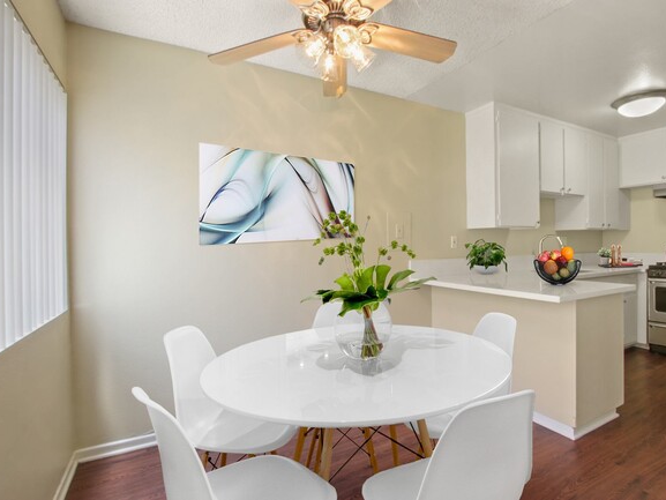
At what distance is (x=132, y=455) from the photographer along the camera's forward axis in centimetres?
209

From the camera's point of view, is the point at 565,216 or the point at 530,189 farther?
the point at 565,216

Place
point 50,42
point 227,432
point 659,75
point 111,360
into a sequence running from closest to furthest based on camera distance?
point 227,432
point 50,42
point 111,360
point 659,75

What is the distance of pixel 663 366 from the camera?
3.29 metres

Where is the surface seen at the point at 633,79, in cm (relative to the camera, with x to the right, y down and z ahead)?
(214, -122, 261)

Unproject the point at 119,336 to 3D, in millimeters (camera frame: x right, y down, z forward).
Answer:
(-1184, 481, 2105)

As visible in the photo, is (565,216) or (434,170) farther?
(565,216)

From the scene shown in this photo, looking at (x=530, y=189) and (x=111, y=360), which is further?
(x=530, y=189)

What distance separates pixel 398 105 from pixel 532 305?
184 cm

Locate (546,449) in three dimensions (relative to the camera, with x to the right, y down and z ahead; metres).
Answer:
(1.19, 1.12, 2.05)

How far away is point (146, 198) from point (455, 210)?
97.2 inches

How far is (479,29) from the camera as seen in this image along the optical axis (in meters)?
2.05

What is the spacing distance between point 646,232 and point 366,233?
11.9 ft

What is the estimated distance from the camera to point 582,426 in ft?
7.20

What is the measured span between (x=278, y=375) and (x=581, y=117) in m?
3.75

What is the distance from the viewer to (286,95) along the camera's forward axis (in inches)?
101

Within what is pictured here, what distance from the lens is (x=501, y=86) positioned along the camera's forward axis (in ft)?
9.21

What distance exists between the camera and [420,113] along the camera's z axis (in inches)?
124

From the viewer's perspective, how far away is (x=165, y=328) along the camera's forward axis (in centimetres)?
221

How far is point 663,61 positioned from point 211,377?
322cm

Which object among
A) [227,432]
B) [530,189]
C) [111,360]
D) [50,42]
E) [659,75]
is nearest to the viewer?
[227,432]

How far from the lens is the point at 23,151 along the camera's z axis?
4.71 feet

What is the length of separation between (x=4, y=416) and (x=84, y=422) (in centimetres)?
99
